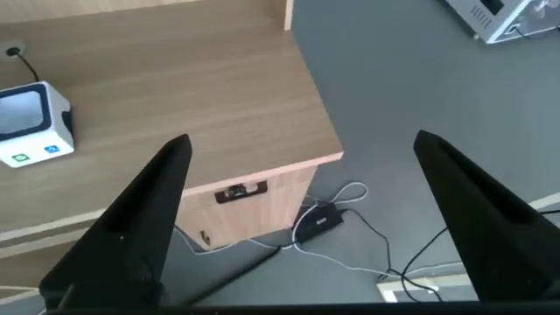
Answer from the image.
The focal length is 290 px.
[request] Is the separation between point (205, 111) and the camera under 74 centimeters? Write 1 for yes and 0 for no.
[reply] 1
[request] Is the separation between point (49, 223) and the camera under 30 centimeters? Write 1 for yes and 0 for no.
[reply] 0
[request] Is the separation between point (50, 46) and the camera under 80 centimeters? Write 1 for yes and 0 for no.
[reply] 1
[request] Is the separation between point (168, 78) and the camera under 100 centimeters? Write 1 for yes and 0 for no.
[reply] 1
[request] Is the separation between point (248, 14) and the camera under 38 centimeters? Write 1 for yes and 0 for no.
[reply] 0
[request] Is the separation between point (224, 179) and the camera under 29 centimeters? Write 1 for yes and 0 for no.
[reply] 0
